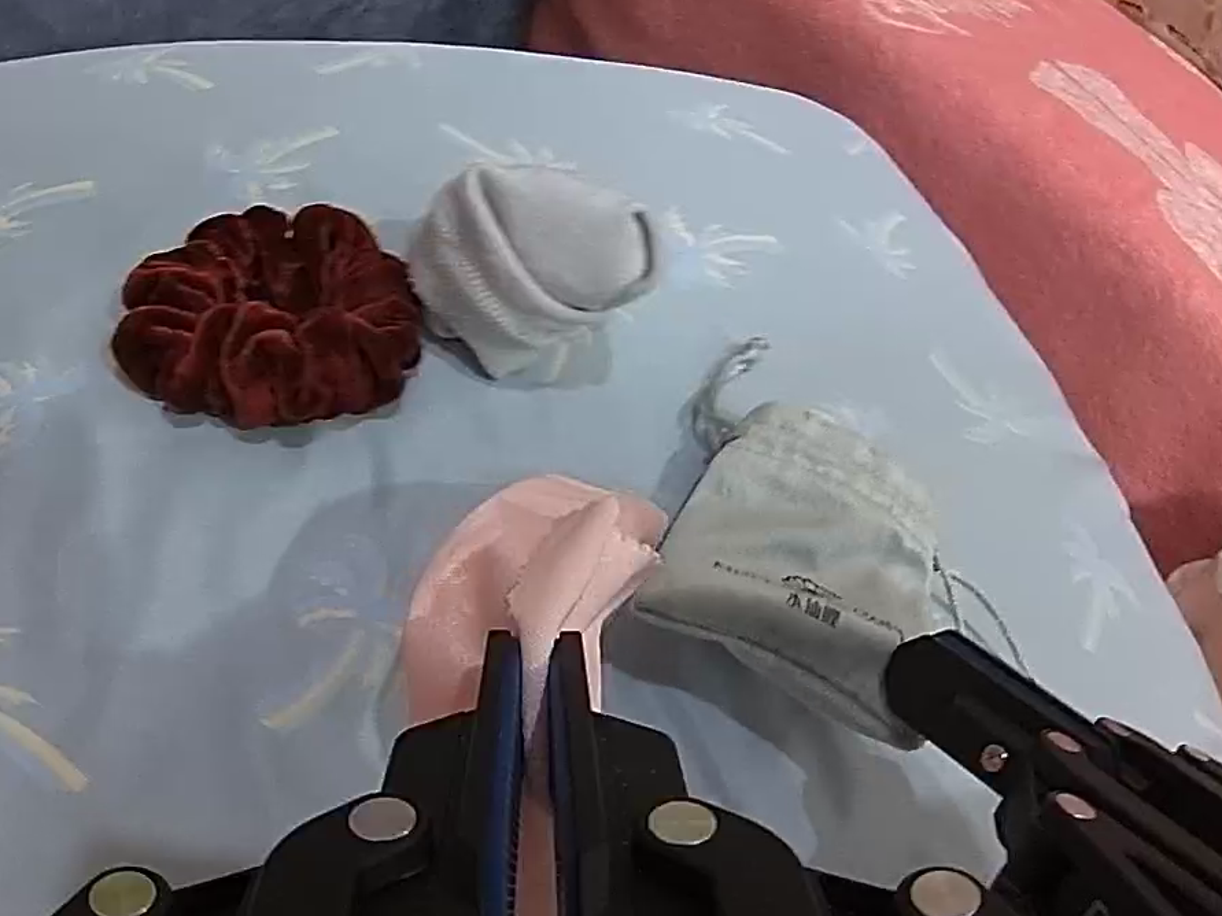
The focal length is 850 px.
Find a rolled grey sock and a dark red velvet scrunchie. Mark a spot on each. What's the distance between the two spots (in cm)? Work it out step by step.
Rolled grey sock: pixel (535, 266), depth ~ 20.9 cm
Dark red velvet scrunchie: pixel (268, 331), depth ~ 19.5 cm
Difference in the image plane ~ 6.7 cm
Depth difference = 20.9 - 19.5 = 1.4 cm
Distance = sqrt(difference in the image plane**2 + depth difference**2) = sqrt(6.7**2 + 1.4**2) = 6.8 cm
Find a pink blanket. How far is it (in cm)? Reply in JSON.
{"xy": [1005, 122], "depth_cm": 39.4}
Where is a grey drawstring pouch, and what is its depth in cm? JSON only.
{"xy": [800, 588], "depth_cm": 16.4}
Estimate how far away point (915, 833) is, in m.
0.186
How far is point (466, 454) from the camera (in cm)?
22.3
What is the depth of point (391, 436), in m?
0.220
